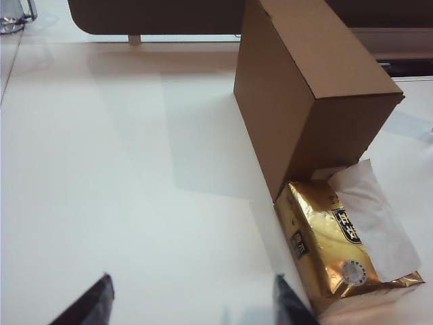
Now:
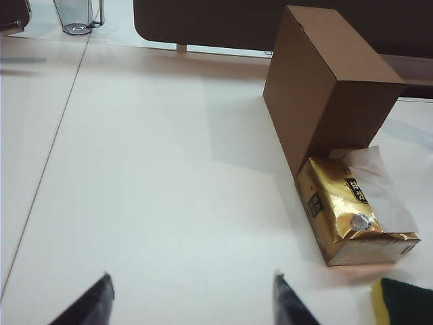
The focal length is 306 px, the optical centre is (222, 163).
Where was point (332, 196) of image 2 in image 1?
[318, 236]
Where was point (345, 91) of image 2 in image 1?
[327, 109]
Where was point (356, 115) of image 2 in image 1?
[342, 133]
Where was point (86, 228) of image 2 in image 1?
[18, 308]
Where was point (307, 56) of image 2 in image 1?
[278, 57]
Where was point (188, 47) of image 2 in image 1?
[142, 37]
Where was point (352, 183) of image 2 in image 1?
[340, 215]
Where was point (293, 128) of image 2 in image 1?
[269, 143]
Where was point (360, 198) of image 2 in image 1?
[352, 237]
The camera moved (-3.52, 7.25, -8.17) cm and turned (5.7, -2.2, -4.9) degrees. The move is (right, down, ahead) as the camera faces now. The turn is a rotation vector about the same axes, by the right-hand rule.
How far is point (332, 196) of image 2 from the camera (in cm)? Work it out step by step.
Same point in image 1: (318, 236)
Lens distortion: small
Without the rotation = (318, 236) rotated by (-5.7, 2.2, 4.9) degrees = (326, 279)
Disparity in y = 279 − 196 = 83 px
Pixels from centre = 279 − 163 = 116 px
Depth = (focal length × move down − pixels from centre × move ahead) ÷ disparity = (306 × 7.25 − 116 × (-8.17)) ÷ 83 = (2218.5 − (-947.72)) ÷ 83 = 3166.22 ÷ 83 = 38.1 cm
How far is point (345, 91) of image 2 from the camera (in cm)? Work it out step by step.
Same point in image 1: (327, 109)
Lens distortion: small
Without the rotation = (327, 109) rotated by (-5.7, 2.2, 4.9) degrees = (342, 149)
Disparity in y = 149 − 91 = 58 px
Pixels from centre = 149 − 163 = -14 px
Depth = (focal length × move down − pixels from centre × move ahead) ÷ disparity = (306 × 7.25 − (-14) × (-8.17)) ÷ 58 = (2218.5 − 114.38) ÷ 58 = 2104.12 ÷ 58 = 36.3 cm
